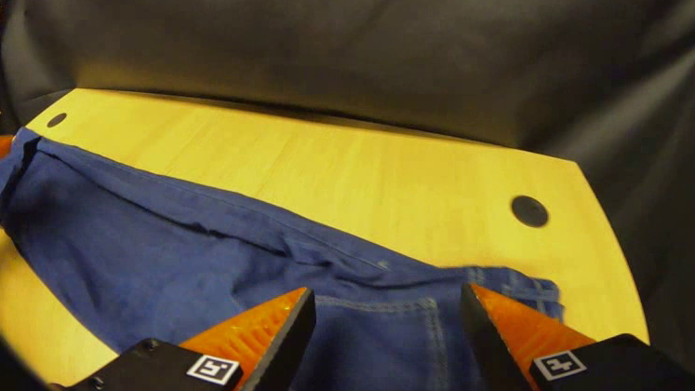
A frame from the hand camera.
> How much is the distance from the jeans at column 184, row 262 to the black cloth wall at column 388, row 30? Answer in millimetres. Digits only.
344
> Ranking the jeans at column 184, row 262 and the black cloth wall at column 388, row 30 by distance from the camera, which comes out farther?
black cloth wall
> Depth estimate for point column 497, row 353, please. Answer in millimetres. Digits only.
86
